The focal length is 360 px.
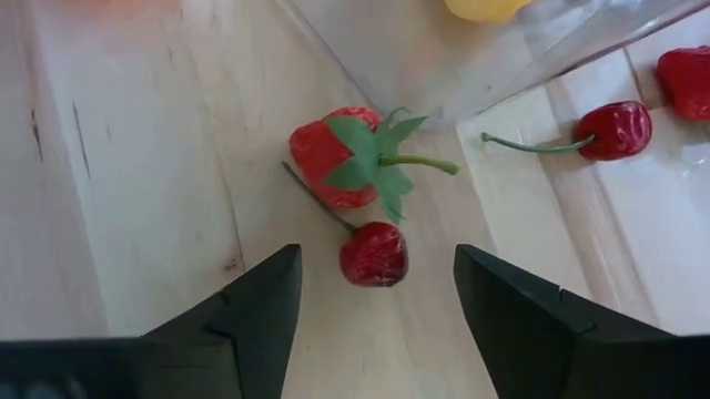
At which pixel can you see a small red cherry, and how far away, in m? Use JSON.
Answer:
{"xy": [374, 253], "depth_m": 0.112}

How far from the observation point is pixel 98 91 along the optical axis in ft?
0.394

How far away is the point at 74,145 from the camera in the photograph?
0.117m

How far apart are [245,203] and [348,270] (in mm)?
42

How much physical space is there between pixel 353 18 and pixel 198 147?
76 millimetres

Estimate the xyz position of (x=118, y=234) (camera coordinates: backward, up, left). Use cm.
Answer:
(-11.5, -1.1, 7.6)

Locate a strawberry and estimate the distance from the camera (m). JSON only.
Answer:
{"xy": [338, 155], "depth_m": 0.104}

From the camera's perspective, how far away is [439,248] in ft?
0.432

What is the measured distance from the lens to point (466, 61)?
143 mm

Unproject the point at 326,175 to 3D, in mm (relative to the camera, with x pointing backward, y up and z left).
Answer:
(-107, 7, 8)

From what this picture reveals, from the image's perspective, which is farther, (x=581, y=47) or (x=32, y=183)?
(x=581, y=47)

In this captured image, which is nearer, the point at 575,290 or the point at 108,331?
the point at 108,331

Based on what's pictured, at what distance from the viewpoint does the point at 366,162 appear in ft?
0.338

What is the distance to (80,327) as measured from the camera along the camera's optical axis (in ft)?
0.361

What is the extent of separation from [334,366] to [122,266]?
7.6 cm

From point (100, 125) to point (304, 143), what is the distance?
6.9 cm

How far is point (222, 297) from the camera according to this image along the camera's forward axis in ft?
0.233

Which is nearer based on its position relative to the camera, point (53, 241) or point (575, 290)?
point (53, 241)

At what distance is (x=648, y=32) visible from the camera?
0.159 meters
